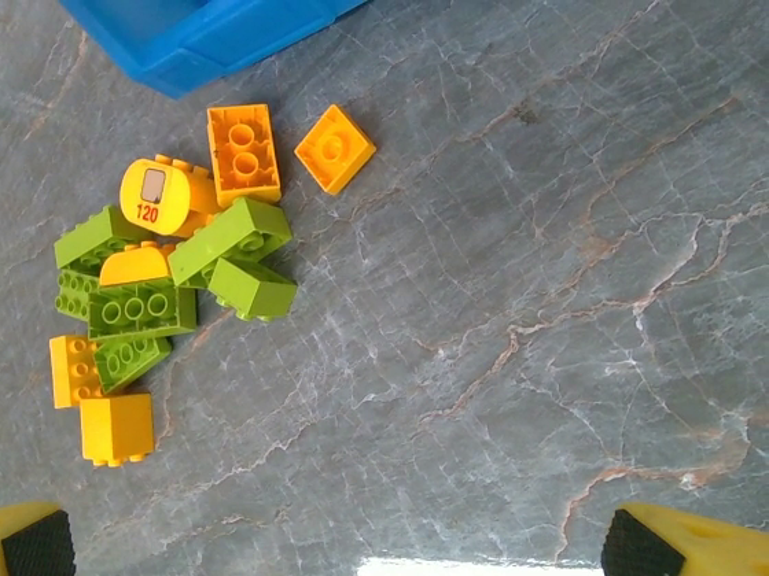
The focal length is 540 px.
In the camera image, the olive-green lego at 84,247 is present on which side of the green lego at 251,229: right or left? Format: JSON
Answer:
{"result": "left"}
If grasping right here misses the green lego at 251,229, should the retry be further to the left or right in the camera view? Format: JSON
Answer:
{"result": "left"}
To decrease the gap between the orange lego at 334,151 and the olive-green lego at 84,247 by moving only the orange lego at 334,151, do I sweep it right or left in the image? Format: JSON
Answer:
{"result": "left"}
